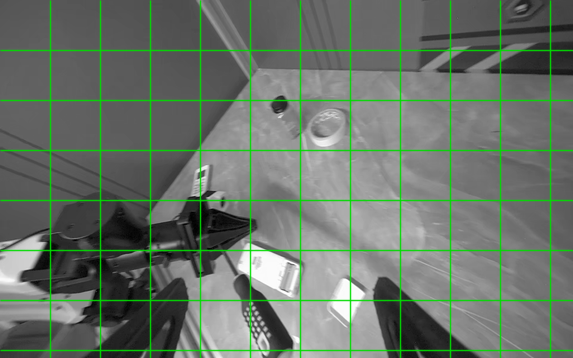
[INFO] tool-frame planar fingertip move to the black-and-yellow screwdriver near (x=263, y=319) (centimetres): left by 1.3, down by 11.3
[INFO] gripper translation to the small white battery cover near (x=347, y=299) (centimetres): right by 11.2, down by 23.0, forward by 14.2
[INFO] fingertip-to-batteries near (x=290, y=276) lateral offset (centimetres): right by 2.2
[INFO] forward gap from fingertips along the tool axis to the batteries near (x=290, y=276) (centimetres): 19.1
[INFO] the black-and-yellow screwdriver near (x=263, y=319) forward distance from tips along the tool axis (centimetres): 5.0
